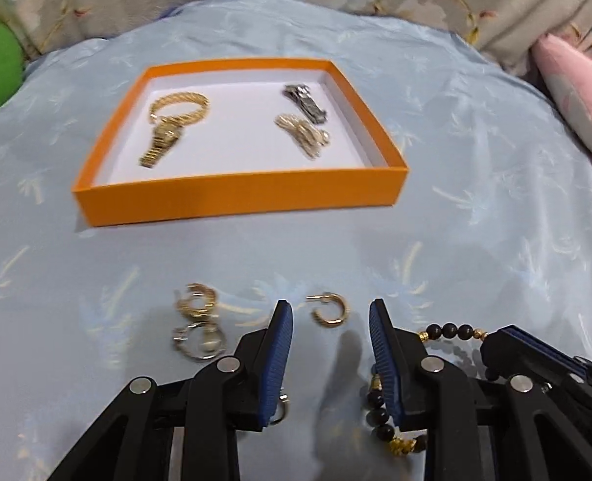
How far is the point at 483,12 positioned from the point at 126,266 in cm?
72.5

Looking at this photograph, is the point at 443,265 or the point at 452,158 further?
the point at 452,158

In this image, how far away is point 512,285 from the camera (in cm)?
15.9

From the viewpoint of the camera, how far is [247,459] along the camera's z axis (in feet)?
0.322

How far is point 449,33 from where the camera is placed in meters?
0.463

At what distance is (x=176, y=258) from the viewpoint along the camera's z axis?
6.18 inches

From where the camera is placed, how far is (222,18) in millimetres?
361

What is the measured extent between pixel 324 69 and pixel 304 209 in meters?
0.210

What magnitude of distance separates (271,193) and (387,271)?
0.259 feet

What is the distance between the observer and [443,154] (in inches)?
9.74

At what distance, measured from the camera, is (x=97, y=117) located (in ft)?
0.807

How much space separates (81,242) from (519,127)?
1.749 ft

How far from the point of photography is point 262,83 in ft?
0.988

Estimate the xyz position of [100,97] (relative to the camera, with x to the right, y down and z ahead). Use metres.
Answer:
(-0.235, -0.162, 0.269)

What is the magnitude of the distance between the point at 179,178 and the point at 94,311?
86 millimetres

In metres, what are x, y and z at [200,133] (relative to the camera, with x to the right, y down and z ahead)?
(-0.082, -0.088, 0.233)

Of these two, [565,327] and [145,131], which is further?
[145,131]

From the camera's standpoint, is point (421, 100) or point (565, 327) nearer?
point (565, 327)

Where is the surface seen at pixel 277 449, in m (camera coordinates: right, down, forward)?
(-0.010, 0.086, 0.102)

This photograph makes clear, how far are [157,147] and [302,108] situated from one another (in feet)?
0.456

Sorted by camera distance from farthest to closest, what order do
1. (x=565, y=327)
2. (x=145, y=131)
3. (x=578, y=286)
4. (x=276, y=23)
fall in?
(x=276, y=23) > (x=145, y=131) > (x=578, y=286) > (x=565, y=327)

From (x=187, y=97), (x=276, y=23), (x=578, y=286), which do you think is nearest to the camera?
(x=578, y=286)

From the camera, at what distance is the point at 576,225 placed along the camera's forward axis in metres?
0.208
